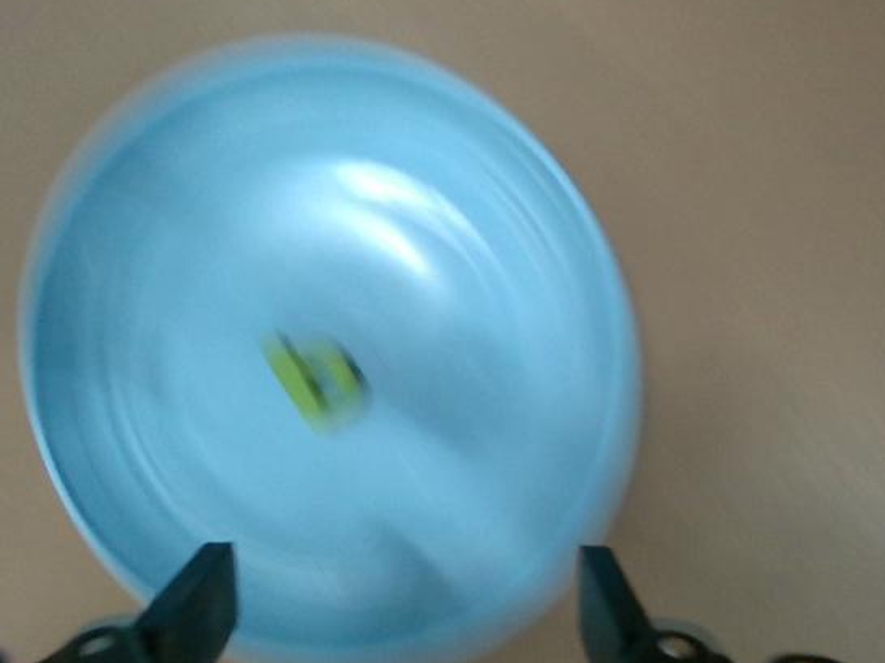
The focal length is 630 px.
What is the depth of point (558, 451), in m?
0.20
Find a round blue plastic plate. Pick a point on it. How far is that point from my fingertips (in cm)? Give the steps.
Where the fingertips would meet: at (406, 585), depth ≈ 16.4 cm
Round blue plastic plate: at (167, 276), depth ≈ 21.6 cm
Forward = object depth − fingertip depth = 21.6 − 16.4 = 5.2 cm
Right of the fingertips ≈ -8.6 cm
Down from the fingertips ≈ -8.7 cm
Total distance = √(forward² + right² + down²) = √(5.2² + (-8.6)² + (-8.7)²) = 13.3 cm
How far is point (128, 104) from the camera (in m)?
0.22
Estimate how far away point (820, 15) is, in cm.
19.0
